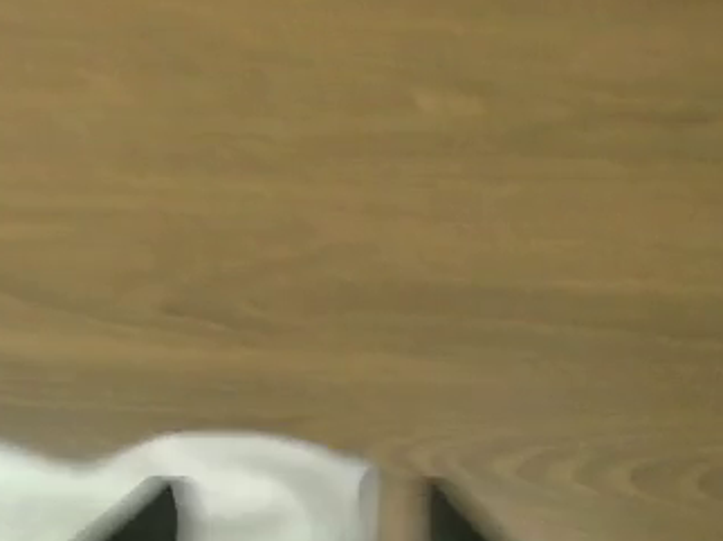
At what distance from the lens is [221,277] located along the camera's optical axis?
374 millimetres

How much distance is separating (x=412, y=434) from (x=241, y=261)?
103mm

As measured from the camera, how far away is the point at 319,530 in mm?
328

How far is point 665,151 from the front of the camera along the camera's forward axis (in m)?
0.391

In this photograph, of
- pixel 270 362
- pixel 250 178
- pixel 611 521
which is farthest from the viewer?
pixel 250 178

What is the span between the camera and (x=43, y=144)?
0.400 m

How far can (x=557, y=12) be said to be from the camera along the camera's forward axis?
41.9 centimetres

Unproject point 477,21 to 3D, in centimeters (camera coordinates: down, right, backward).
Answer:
(-11.2, 5.2, -41.9)

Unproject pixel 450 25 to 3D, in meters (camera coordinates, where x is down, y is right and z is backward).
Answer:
(-0.110, 0.040, -0.418)

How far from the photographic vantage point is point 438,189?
15.24 inches

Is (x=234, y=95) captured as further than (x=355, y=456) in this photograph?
Yes

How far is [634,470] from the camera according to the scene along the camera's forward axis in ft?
1.113

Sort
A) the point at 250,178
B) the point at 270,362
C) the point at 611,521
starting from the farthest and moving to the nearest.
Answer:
the point at 250,178 → the point at 270,362 → the point at 611,521

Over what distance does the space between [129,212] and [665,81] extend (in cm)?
24.2

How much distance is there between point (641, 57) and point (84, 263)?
10.30 inches

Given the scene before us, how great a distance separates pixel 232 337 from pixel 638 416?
0.547 ft

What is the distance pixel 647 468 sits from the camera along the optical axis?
0.339 m

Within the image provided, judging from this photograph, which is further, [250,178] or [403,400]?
[250,178]

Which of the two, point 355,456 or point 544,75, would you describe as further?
point 544,75

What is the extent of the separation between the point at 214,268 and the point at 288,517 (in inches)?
4.39

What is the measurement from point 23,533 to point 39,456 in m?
0.031

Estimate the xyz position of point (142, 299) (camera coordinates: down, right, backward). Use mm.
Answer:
(13, -93, -371)

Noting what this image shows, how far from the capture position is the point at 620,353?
35.7 centimetres
